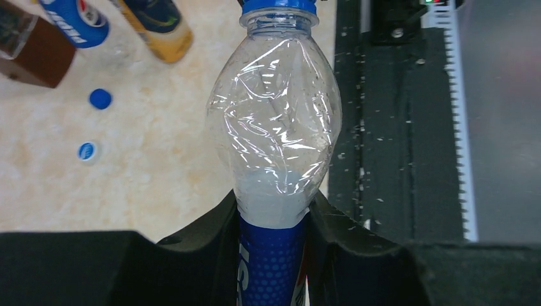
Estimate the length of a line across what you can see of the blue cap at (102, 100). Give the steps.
Actual size ≈ 3.1 cm
Opposite edges: (93, 91), (108, 106)
Apparent size = √((108 - 93)² + (106 - 91)²) = 21 px
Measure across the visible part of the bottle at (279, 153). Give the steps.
Actual size ≈ 4.0 cm
Opposite edges: (218, 153), (331, 153)
Apparent size = 331 - 218 = 113 px
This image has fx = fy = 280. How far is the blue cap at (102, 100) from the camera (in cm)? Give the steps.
Depth = focal length · actual size / apparent size = 280 · 3.1 / 21 = 41.3 cm
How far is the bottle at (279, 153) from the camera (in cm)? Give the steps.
Depth = focal length · actual size / apparent size = 280 · 4.0 / 113 = 9.9 cm
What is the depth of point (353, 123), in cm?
37.0
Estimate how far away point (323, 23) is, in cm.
41.6
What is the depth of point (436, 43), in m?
0.379
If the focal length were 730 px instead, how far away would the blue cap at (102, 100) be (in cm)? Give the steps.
Depth = focal length · actual size / apparent size = 730 · 3.1 / 21 = 107.8 cm
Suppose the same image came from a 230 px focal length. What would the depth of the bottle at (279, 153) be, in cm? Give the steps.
Depth = focal length · actual size / apparent size = 230 · 4.0 / 113 = 8.1 cm
